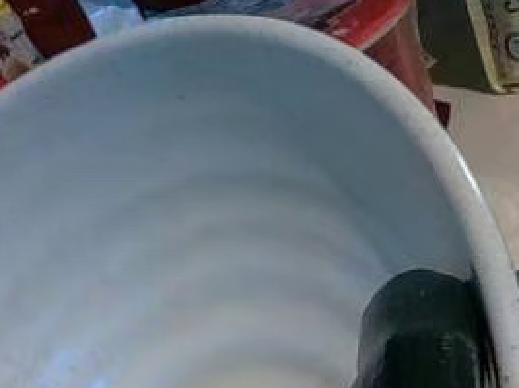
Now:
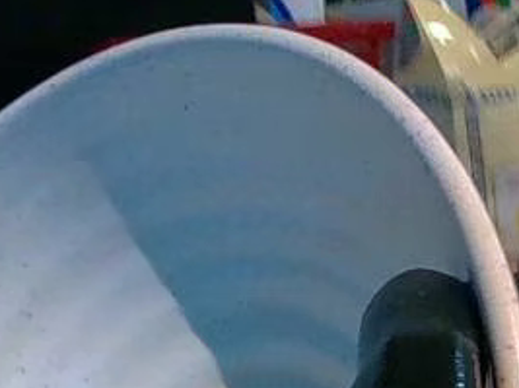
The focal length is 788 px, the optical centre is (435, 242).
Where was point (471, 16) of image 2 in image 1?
out of view
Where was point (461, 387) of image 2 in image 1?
on the gripper
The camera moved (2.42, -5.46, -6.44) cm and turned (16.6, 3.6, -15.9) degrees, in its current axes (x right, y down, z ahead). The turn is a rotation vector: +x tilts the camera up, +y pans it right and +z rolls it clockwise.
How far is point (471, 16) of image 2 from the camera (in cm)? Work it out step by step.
Same point in image 1: out of view, so can't triangulate
Estimated depth ≈ 43.1 cm
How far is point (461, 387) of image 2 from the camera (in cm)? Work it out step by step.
Same point in image 1: it moves with the camera, so can't triangulate
Estimated depth ≈ 6.9 cm
